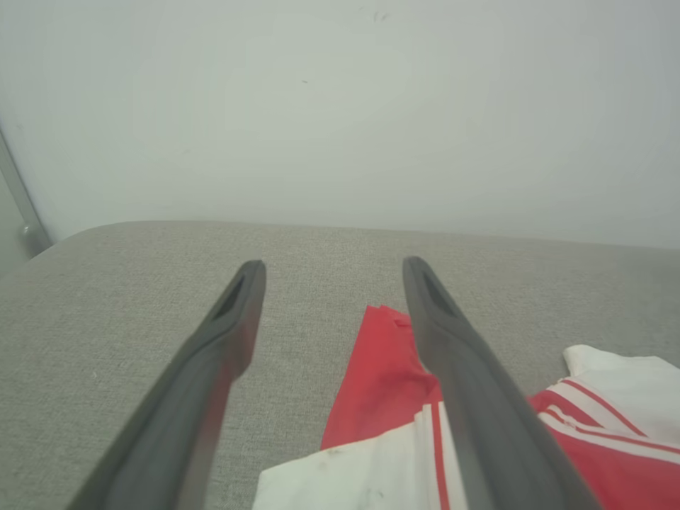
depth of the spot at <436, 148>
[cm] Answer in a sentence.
The camera is 56.2 centimeters from the spot at <436, 148>.
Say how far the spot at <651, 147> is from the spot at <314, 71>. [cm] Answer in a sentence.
They're about 56.1 centimeters apart.
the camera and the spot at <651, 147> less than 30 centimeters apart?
no
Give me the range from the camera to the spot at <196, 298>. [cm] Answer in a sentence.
Its depth is about 31.6 centimeters.
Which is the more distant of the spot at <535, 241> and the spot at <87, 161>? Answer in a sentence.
The spot at <87, 161> is further.
